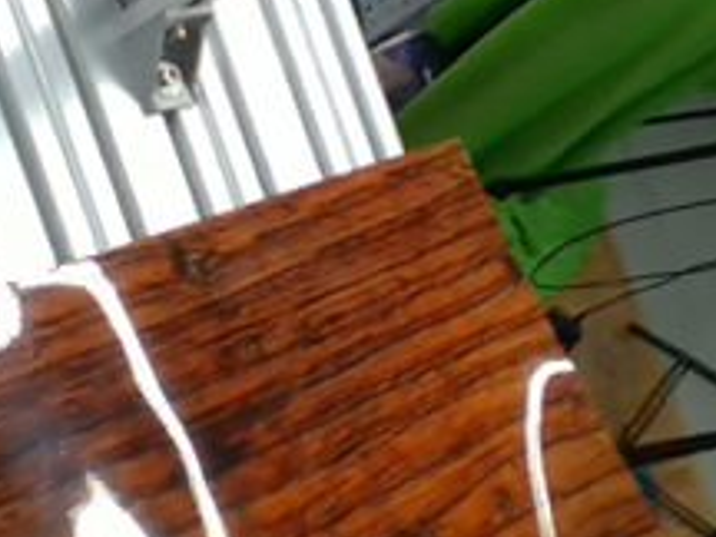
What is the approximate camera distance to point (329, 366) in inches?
27.45

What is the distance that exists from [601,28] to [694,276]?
1.020 meters

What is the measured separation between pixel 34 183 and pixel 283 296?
0.430 ft

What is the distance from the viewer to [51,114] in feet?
2.089

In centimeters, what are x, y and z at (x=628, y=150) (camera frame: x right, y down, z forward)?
(39.7, -17.2, 222.5)

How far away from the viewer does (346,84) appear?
2.493 feet

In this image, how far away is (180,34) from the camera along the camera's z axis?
665 mm

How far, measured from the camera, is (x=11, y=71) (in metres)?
0.629

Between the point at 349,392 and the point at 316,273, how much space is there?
0.192 feet

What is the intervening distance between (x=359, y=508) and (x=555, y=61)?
1.027m

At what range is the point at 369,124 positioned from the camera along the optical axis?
763 millimetres

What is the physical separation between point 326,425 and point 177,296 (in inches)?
3.75

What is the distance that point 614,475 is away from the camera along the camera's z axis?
0.803m

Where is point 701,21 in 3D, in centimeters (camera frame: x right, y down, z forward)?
(34.9, -25.1, 155.1)

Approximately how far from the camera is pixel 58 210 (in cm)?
62.5

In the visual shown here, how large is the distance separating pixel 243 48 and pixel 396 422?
0.194m

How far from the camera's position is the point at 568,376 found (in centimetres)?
80.5

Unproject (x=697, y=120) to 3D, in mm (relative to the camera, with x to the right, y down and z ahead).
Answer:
(537, -232, 2400)
